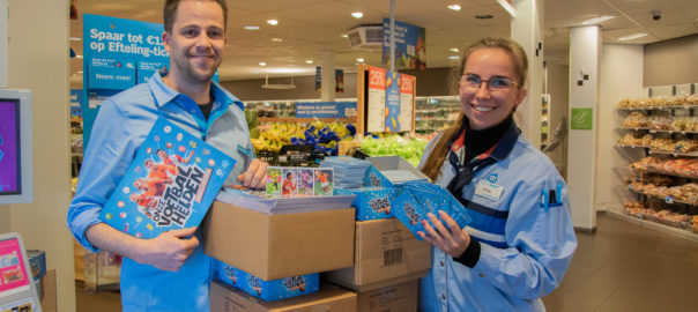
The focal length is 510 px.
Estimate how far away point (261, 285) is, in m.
1.272
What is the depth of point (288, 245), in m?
1.227
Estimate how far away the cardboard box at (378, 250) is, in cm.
135.0
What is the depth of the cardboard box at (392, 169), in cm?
155.2
